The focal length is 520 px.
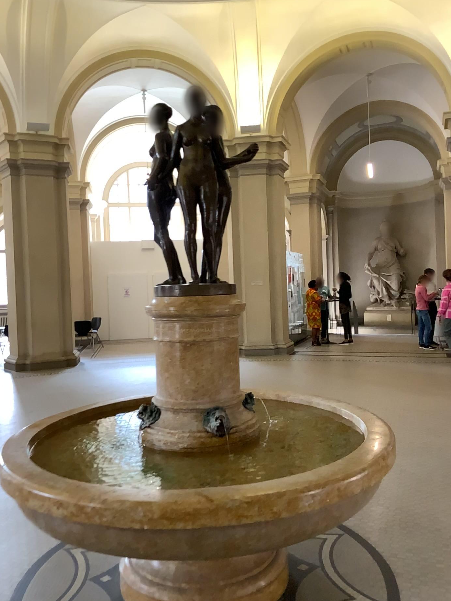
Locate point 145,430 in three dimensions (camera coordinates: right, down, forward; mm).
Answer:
(-397, 650, 2620)

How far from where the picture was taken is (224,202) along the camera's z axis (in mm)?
2764

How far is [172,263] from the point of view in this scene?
8.77 feet

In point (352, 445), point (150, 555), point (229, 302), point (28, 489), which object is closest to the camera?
point (150, 555)

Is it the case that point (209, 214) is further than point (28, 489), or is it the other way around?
point (209, 214)

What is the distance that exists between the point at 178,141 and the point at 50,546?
2484 millimetres

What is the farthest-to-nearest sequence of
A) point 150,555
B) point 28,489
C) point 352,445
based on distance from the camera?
point 352,445 → point 28,489 → point 150,555

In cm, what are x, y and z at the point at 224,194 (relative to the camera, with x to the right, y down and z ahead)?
(-1, -56, 277)

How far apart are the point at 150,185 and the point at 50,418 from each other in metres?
1.46

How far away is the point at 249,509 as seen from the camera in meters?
1.86

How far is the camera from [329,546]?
2950 mm

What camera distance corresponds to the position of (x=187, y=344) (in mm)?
2573

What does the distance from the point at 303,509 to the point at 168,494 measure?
19.8 inches

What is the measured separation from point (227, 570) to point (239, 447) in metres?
0.56

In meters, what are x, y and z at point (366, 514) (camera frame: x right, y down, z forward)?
(0.91, 1.38, 3.39)

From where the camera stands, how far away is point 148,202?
8.72ft

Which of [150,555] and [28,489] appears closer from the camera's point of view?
[150,555]

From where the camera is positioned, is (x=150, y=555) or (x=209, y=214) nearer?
(x=150, y=555)

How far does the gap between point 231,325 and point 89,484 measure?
1.04 meters

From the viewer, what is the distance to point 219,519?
1.85 meters

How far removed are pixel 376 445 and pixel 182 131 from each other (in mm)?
1754

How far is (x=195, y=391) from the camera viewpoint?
8.47 ft

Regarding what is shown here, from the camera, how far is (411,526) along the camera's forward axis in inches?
128
